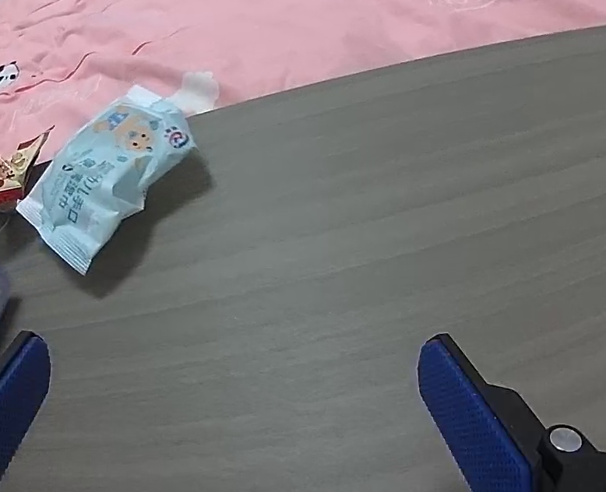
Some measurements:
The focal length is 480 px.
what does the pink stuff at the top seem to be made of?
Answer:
fabric
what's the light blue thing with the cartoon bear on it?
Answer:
a small sealed packet
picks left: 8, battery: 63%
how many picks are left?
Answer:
8 picks
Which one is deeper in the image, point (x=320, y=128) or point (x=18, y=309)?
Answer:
Point (x=320, y=128)
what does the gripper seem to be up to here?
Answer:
probably picking up items from the table
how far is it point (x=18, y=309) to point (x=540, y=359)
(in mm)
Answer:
264 millimetres
